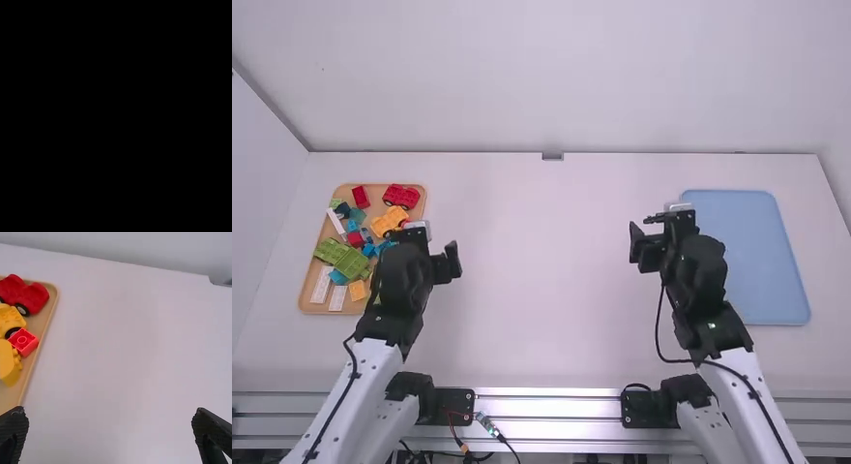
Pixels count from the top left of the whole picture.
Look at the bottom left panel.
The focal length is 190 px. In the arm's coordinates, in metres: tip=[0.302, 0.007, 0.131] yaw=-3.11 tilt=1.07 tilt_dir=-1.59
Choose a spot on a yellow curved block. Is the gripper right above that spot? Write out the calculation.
Yellow curved block: pixel (8, 361)
Where the gripper would land: (97, 455)
Error right in the image ≈ -0.125 m
Error up in the image ≈ 0.106 m
Image right, in the arm's axes = (cos(yaw), sin(yaw)) = (cos(-3.11), sin(-3.11)) = (-1.000, -0.032)
Image up, in the arm's axes = (-sin(yaw), cos(yaw)) = (0.032, -1.000)
Move = error right · image right + error up · image up = -0.125 · (-1.000, -0.032) + 0.106 · (0.032, -1.000) = (0.128, -0.102) m
Target = tip + move = (0.302, 0.007) + (0.128, -0.102) = (0.430, -0.095) m
Length of the move = √(0.128² + (-0.102)²) = 0.164 m
Lined up (within 0.02 m)? 0.164 ≥ 0.02, so no
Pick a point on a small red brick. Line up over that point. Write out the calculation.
Small red brick: pixel (23, 342)
Where the gripper would land: (97, 455)
Error right in the image ≈ -0.120 m
Error up in the image ≈ 0.149 m
Image right, in the arm's axes = (cos(yaw), sin(yaw)) = (cos(-3.11), sin(-3.11)) = (-1.000, -0.032)
Image up, in the arm's axes = (-sin(yaw), cos(yaw)) = (0.032, -1.000)
Move = error right · image right + error up · image up = -0.120 · (-1.000, -0.032) + 0.149 · (0.032, -1.000) = (0.125, -0.145) m
Target = tip + move = (0.302, 0.007) + (0.125, -0.145) = (0.427, -0.138) m
Length of the move = √(0.125² + (-0.145)²) = 0.191 m
Lined up before the move (within 0.02 m)? 0.191 ≥ 0.02, so no
